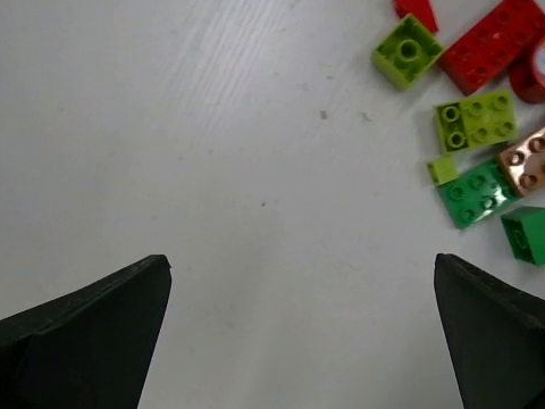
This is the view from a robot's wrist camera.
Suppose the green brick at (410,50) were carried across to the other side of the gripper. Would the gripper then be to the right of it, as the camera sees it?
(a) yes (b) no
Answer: a
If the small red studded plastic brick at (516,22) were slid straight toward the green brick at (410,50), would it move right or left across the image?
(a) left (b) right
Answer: a
